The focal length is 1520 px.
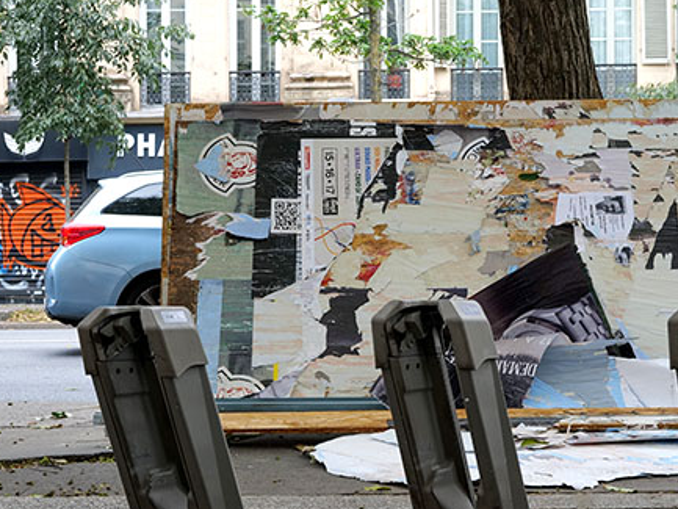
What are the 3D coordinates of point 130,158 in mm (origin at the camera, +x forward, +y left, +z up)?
(29076, 3908, 1793)

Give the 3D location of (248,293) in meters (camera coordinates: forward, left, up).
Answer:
(7.45, 0.44, -0.19)

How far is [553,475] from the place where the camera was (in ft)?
18.7

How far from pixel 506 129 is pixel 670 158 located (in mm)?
817

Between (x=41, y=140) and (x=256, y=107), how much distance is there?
68.5 ft

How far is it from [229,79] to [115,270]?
1667 centimetres

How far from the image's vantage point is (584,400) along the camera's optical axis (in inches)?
279

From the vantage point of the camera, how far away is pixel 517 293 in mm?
7242

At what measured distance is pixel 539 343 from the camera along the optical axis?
717 cm

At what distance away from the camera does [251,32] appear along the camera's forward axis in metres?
29.8

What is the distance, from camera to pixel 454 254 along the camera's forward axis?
7.35 meters

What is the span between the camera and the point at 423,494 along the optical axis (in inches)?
179

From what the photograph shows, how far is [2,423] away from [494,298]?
11.3 ft

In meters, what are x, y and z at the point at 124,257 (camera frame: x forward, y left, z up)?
(13.39, 1.86, -0.03)

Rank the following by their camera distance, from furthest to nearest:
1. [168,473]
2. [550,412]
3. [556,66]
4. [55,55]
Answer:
[55,55] → [556,66] → [550,412] → [168,473]

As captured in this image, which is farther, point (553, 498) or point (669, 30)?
point (669, 30)

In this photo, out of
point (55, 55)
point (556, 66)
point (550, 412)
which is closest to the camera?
point (550, 412)

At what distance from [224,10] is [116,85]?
2.53 metres

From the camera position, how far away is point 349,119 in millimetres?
7528

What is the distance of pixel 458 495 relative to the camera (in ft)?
15.0

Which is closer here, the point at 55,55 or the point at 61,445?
the point at 61,445

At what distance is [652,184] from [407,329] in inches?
125

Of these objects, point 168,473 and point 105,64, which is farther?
point 105,64
